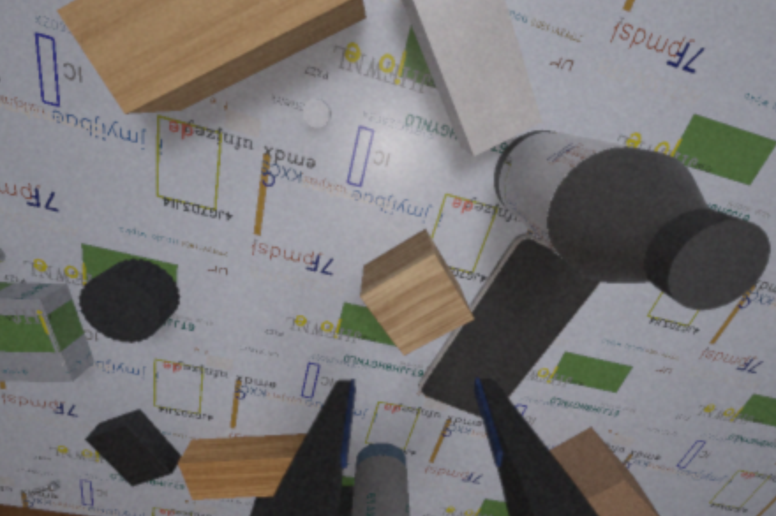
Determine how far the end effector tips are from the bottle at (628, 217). 104 mm
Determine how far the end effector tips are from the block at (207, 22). 184 mm
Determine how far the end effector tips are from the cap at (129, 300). 212 mm
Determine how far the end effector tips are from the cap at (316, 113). 171 mm
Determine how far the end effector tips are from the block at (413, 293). 86 mm
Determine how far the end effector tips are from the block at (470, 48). 166 mm
